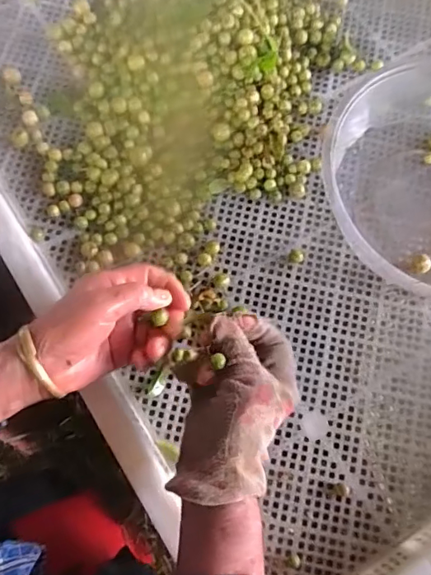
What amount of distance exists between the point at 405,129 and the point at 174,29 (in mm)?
263

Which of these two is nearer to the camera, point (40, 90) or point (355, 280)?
point (355, 280)

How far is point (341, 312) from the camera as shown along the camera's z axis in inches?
18.56

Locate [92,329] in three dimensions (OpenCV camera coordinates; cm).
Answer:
(-8.3, 3.0, 33.3)

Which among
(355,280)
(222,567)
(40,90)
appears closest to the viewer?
(222,567)

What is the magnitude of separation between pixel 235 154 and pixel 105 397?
277mm

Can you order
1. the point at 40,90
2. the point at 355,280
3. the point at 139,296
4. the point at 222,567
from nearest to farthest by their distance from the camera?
1. the point at 222,567
2. the point at 139,296
3. the point at 355,280
4. the point at 40,90

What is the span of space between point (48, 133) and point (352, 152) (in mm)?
317

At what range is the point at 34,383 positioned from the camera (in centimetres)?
32.9

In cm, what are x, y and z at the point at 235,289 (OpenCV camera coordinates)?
(1.8, 0.4, 47.6)

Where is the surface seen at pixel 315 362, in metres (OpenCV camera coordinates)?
(0.091, 0.070, 0.453)

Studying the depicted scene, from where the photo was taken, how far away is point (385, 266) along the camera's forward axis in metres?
0.425

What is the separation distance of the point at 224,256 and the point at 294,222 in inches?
3.10

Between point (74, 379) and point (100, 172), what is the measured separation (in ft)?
0.753

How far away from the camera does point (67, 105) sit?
21.35 inches

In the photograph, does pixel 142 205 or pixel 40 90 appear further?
pixel 40 90

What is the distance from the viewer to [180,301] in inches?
14.93

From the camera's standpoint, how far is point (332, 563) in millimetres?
391

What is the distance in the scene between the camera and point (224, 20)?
53.1 centimetres

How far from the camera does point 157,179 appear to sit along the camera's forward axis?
508 millimetres

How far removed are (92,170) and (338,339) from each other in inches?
11.34

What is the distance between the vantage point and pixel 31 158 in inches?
20.42
